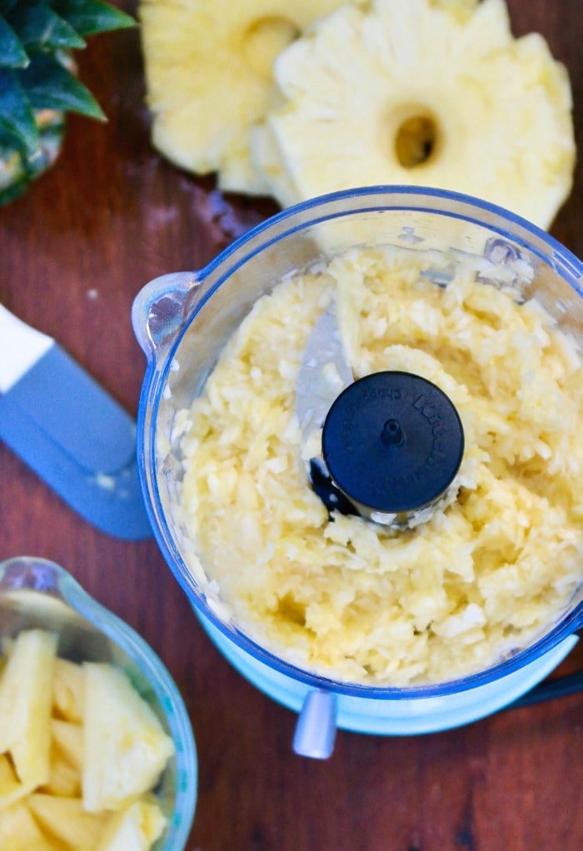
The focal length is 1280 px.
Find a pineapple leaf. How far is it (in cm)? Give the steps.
Pixel: (57, 88)
Endpoints: (25, 68), (105, 117)
Size in pixels = √((105 - 25)² + (117 - 68)²) = 94 px
Actual size ≈ 3.1 cm
Depth = focal length × actual size / size in pixels = 1280 × 3.1 / 94 = 42.2 cm
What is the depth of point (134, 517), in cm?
43.6
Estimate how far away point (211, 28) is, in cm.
43.6
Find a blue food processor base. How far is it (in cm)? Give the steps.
Pixel: (396, 709)
Endpoints: (229, 661), (539, 682)
Size in pixels = √((539 - 229)² + (682 - 661)²) = 311 px
Actual size ≈ 9.8 cm
Depth = focal length × actual size / size in pixels = 1280 × 9.8 / 311 = 40.3 cm
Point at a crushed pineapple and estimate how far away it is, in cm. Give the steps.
Pixel: (356, 558)
Endpoints: (353, 678), (425, 259)
Size in pixels = √((425 - 353)² + (678 - 259)²) = 425 px
Actual size ≈ 12.4 cm
Depth = focal length × actual size / size in pixels = 1280 × 12.4 / 425 = 37.3 cm
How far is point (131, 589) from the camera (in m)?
0.435
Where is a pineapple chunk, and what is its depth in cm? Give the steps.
Pixel: (119, 740)
Endpoints: (112, 667), (122, 805)
Size in pixels = √((122 - 112)² + (805 - 667)²) = 138 px
Actual size ≈ 4.4 cm
Depth = focal length × actual size / size in pixels = 1280 × 4.4 / 138 = 40.8 cm
